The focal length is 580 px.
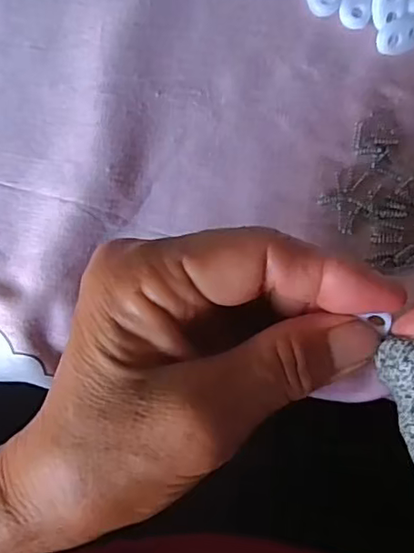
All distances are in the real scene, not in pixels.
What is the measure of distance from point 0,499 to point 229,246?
0.103 meters

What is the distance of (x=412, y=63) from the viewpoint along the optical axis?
0.904ft

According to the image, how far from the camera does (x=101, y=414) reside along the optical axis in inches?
6.28

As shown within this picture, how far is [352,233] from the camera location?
0.267 meters

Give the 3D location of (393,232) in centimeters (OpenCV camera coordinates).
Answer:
(8.3, -2.0, 26.5)

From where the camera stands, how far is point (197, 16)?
27.3 cm

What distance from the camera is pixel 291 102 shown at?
0.271 meters

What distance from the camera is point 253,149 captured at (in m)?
0.268

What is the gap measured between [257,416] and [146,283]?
0.162 feet

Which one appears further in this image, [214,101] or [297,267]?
[214,101]

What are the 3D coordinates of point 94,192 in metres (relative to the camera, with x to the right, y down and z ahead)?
(-0.051, -0.038, 0.257)

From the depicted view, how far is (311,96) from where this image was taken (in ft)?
0.890

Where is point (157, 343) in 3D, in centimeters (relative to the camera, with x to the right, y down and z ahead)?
(-1.5, 1.9, 16.6)

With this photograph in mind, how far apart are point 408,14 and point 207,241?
0.179 metres

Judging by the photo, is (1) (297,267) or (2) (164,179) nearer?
(1) (297,267)

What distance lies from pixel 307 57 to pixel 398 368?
6.50 inches

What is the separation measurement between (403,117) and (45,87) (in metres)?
0.168

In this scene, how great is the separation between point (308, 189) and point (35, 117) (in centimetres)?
13.2

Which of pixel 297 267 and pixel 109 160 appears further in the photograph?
pixel 109 160

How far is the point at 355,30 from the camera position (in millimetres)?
275

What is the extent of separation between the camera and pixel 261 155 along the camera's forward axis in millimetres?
268
